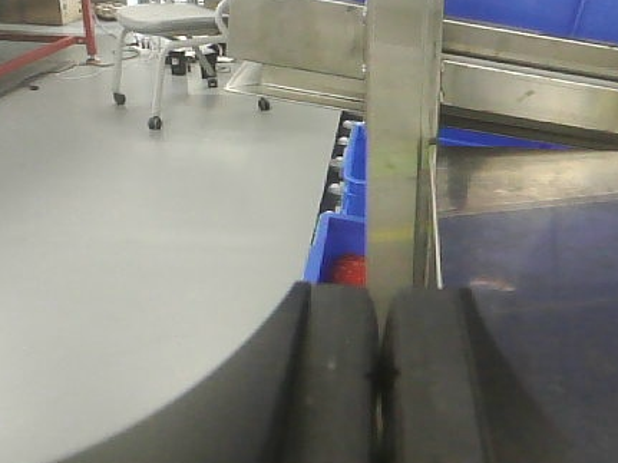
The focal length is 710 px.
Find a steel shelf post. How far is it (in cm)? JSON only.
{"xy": [407, 26], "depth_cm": 58.5}
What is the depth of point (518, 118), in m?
0.630
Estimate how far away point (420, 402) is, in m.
0.083
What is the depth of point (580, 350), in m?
0.339
